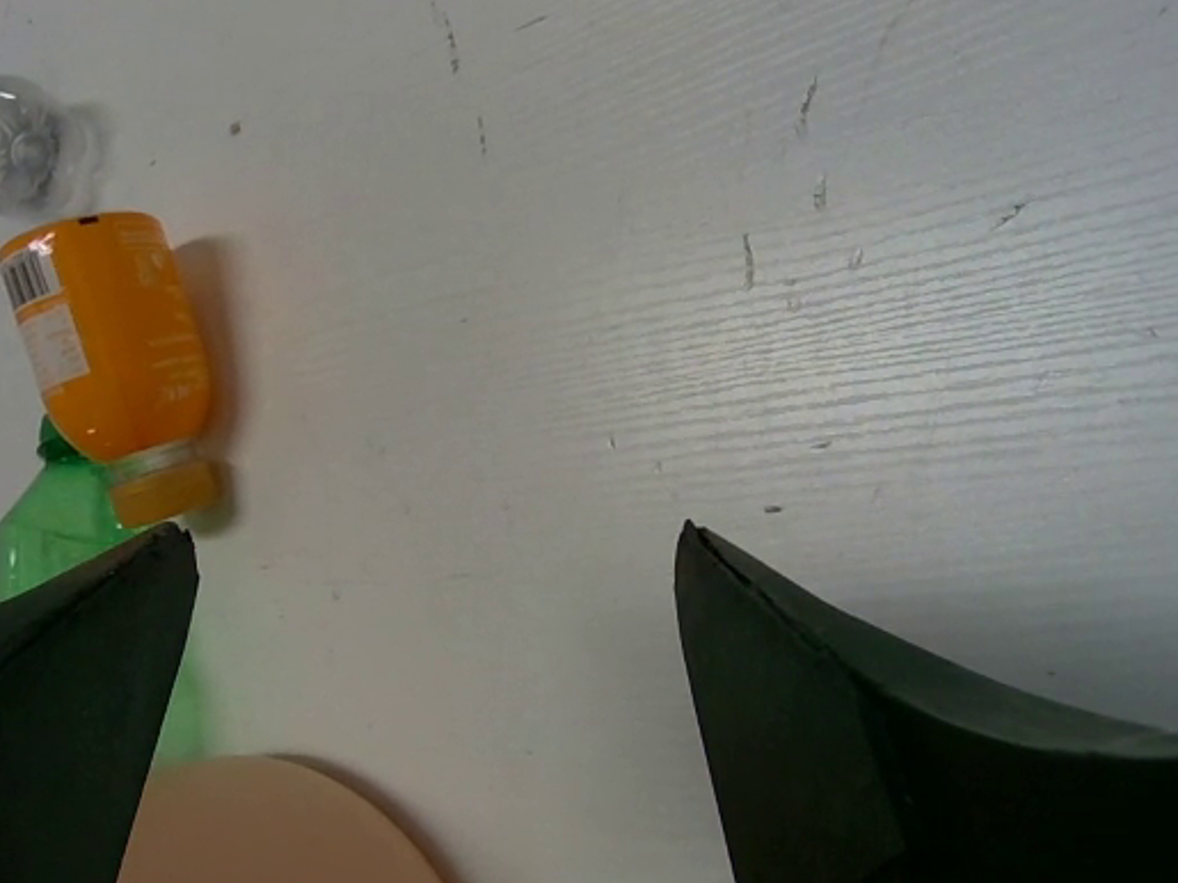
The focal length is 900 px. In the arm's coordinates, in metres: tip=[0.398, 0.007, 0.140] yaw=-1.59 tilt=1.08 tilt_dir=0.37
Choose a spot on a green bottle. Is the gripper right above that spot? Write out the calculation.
Green bottle: pixel (62, 522)
Spot straight below the gripper: (711, 532)
Offset right in the image ≈ -0.275 m
Offset up in the image ≈ -0.001 m
Image right, in the arm's axes = (cos(yaw), sin(yaw)) = (cos(-1.59), sin(-1.59)) = (-0.019, -1.000)
Image up, in the arm's axes = (-sin(yaw), cos(yaw)) = (1.000, -0.019)
Move = offset right · image right + offset up · image up = -0.275 · (-0.019, -1.000) + (-0.001) · (1.000, -0.019) = (0.004, 0.275) m
Target = tip + move = (0.398, 0.007) + (0.004, 0.275) = (0.402, 0.282) m
Distance to move = √(0.004² + 0.275²) = 0.275 m
Lined up (within 0.02 m)? 0.275 ≥ 0.02, so no
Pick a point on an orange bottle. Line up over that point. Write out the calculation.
Orange bottle: pixel (101, 312)
Spot straight below the gripper: (711, 532)
Offset right in the image ≈ -0.210 m
Offset up in the image ≈ 0.078 m
Image right, in the arm's axes = (cos(yaw), sin(yaw)) = (cos(-1.59), sin(-1.59)) = (-0.019, -1.000)
Image up, in the arm's axes = (-sin(yaw), cos(yaw)) = (1.000, -0.019)
Move = offset right · image right + offset up · image up = -0.210 · (-0.019, -1.000) + 0.078 · (1.000, -0.019) = (0.082, 0.209) m
Target = tip + move = (0.398, 0.007) + (0.082, 0.209) = (0.480, 0.216) m
Distance to move = √(0.082² + 0.209²) = 0.225 m
Already lined up (within 0.02 m)? 0.225 ≥ 0.02, so no
